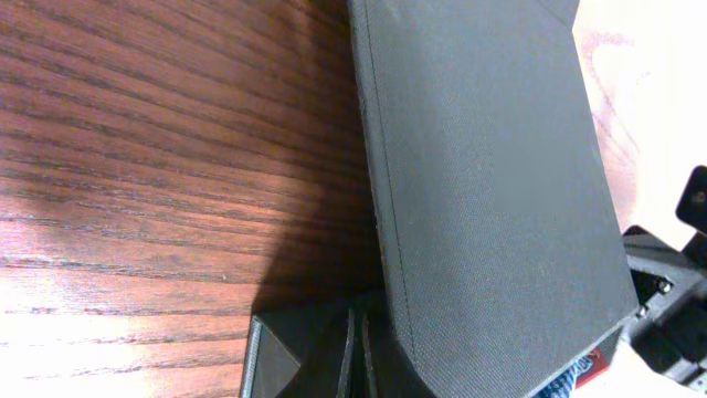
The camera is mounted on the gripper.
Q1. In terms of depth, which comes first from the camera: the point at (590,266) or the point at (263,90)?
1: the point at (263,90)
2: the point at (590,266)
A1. 1

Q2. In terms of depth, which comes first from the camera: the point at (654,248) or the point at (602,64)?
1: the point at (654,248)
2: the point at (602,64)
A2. 1

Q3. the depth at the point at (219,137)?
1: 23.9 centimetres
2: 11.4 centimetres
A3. 2

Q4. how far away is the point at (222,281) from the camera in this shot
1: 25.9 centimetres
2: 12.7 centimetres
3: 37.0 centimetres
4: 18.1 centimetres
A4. 2

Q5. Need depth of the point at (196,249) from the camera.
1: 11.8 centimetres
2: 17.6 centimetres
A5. 1

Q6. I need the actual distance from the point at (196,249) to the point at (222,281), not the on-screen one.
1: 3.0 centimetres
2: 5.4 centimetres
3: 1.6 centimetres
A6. 3

